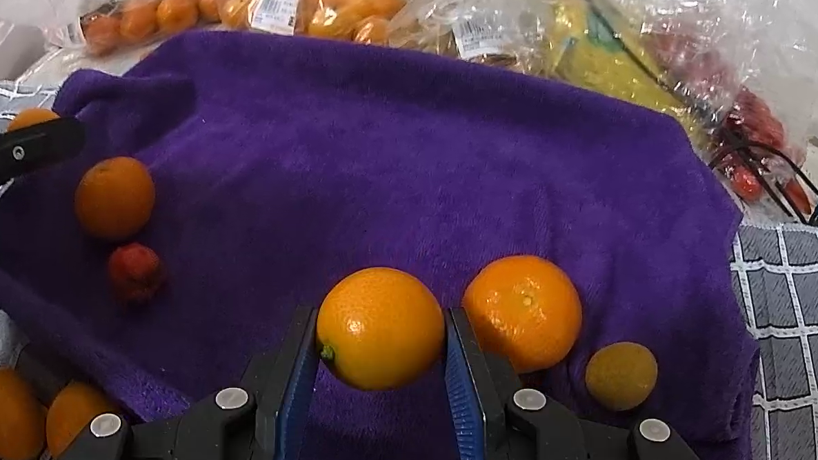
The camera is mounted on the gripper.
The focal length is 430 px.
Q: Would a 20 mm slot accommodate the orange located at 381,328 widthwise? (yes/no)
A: No.
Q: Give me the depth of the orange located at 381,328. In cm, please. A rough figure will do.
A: 10
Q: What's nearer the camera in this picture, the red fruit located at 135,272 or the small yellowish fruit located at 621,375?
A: small yellowish fruit
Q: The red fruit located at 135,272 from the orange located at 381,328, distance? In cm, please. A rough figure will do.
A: 11
